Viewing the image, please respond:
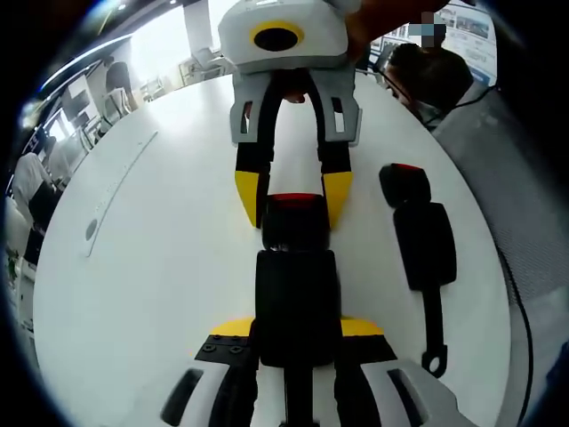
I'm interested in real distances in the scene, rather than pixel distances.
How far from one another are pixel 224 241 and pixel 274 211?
0.184ft

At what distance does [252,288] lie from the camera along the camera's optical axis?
0.450ft

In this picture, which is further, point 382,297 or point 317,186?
point 317,186

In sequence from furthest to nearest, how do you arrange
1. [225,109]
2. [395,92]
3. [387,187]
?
[395,92], [225,109], [387,187]

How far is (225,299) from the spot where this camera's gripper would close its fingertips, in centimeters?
5.9

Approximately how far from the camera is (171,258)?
5.93 inches

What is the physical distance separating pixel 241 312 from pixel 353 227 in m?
0.118

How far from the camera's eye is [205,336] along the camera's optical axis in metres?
0.117

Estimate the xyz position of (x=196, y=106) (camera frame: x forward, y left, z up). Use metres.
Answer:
(0.343, 0.233, 0.293)

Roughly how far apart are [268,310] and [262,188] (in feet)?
0.303

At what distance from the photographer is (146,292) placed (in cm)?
13.2

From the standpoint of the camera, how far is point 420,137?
249 mm

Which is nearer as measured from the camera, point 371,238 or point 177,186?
point 371,238

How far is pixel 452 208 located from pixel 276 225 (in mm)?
213

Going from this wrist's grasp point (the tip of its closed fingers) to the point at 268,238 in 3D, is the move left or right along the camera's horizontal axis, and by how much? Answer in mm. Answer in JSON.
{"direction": "left", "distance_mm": 21}

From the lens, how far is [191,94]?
0.420 metres

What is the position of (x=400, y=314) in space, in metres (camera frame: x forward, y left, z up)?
(0.120, -0.086, -0.069)

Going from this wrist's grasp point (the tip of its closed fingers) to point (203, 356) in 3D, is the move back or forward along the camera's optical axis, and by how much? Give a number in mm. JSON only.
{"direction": "back", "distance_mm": 55}

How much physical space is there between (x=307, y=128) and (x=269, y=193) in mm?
134

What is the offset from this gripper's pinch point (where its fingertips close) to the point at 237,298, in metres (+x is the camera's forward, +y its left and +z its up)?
(0.018, 0.046, 0.004)

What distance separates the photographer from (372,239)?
6.10 inches

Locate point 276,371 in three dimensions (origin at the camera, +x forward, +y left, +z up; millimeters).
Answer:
(104, 11, -102)

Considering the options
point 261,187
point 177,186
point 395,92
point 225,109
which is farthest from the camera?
point 395,92

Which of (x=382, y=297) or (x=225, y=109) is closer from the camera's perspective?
(x=382, y=297)

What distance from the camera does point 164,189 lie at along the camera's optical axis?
19.8 centimetres

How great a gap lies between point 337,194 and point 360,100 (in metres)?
0.322

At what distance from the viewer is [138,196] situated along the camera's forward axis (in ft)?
0.648
